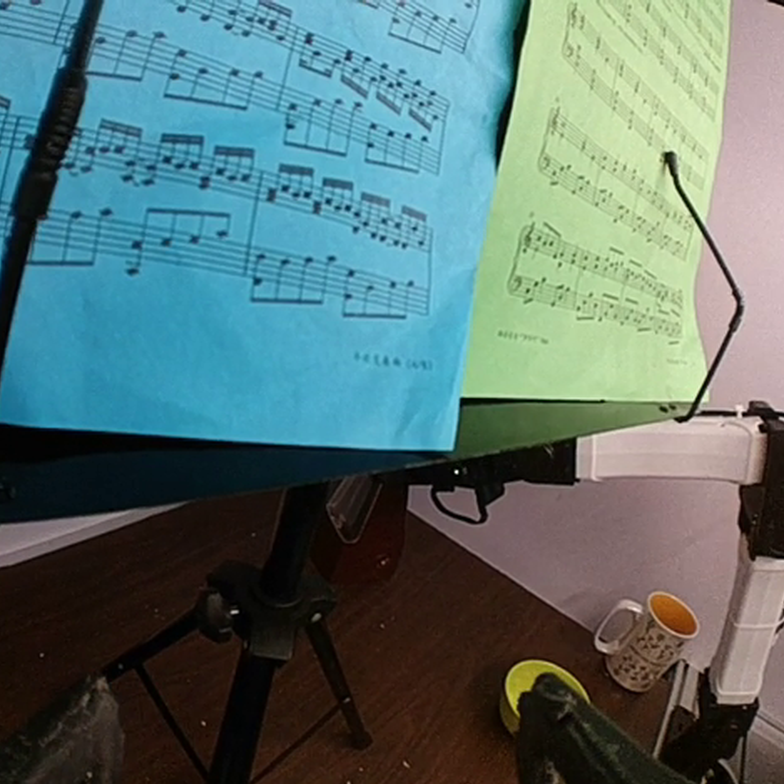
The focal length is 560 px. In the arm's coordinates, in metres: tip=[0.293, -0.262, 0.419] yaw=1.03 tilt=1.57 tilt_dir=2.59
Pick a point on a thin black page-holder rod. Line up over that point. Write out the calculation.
Thin black page-holder rod: at (59, 117)
Going straight down, the gripper lands: below the picture
Offset right in the picture ~ -0.054 m
Offset up in the picture ~ 0.004 m
Picture right, in the arm's axes = (cos(yaw), sin(yaw)) = (cos(1.03), sin(1.03)) = (0.515, 0.857)
Picture up, in the arm's axes = (-sin(yaw), cos(yaw)) = (-0.857, 0.515)
Move = offset right * picture right + offset up * picture up = -0.054 * (0.515, 0.857) + 0.004 * (-0.857, 0.515) = (-0.031, -0.044) m
Target = tip + move = (0.293, -0.262) + (-0.031, -0.044) = (0.262, -0.306) m
Distance to move = sqrt((-0.031)**2 + (-0.044)**2) = 0.054 m
Lined up to begin with (within 0.02 m)? 0.054 >= 0.02, so no
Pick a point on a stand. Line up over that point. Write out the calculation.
Stand: at (268, 602)
Going straight down, the gripper lands: below the picture
Offset right in the picture ~ 0.001 m
Offset up in the picture ~ 0.143 m
Picture right, in the arm's axes = (cos(yaw), sin(yaw)) = (cos(1.03), sin(1.03)) = (0.515, 0.857)
Picture up, in the arm's axes = (-sin(yaw), cos(yaw)) = (-0.857, 0.515)
Move = offset right * picture right + offset up * picture up = 0.001 * (0.515, 0.857) + 0.143 * (-0.857, 0.515) = (-0.122, 0.075) m
Target = tip + move = (0.293, -0.262) + (-0.122, 0.075) = (0.171, -0.187) m
Distance to move = sqrt((-0.122)**2 + 0.075**2) = 0.143 m
Lined up to begin with (within 0.02 m)? 0.143 >= 0.02, so no
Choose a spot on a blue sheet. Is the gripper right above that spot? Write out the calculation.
Blue sheet: at (253, 268)
Going straight down, the gripper lands: below the picture
Offset right in the picture ~ -0.030 m
Offset up in the picture ~ 0.062 m
Picture right, in the arm's axes = (cos(yaw), sin(yaw)) = (cos(1.03), sin(1.03)) = (0.515, 0.857)
Picture up, in the arm's axes = (-sin(yaw), cos(yaw)) = (-0.857, 0.515)
Move = offset right * picture right + offset up * picture up = -0.030 * (0.515, 0.857) + 0.062 * (-0.857, 0.515) = (-0.069, 0.006) m
Target = tip + move = (0.293, -0.262) + (-0.069, 0.006) = (0.224, -0.256) m
Distance to move = sqrt((-0.069)**2 + 0.006**2) = 0.069 m
Lined up (within 0.02 m)? 0.069 >= 0.02, so no
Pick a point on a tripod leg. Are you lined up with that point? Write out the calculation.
Tripod leg: at (320, 639)
Going straight down, the gripper lands: below the picture
Offset right in the picture ~ 0.041 m
Offset up in the picture ~ 0.178 m
Picture right, in the arm's axes = (cos(yaw), sin(yaw)) = (cos(1.03), sin(1.03)) = (0.515, 0.857)
Picture up, in the arm's axes = (-sin(yaw), cos(yaw)) = (-0.857, 0.515)
Move = offset right * picture right + offset up * picture up = 0.041 * (0.515, 0.857) + 0.178 * (-0.857, 0.515) = (-0.131, 0.127) m
Target = tip + move = (0.293, -0.262) + (-0.131, 0.127) = (0.162, -0.135) m
Distance to move = sqrt((-0.131)**2 + 0.127**2) = 0.182 m
Lined up (within 0.02 m)? 0.182 >= 0.02, so no
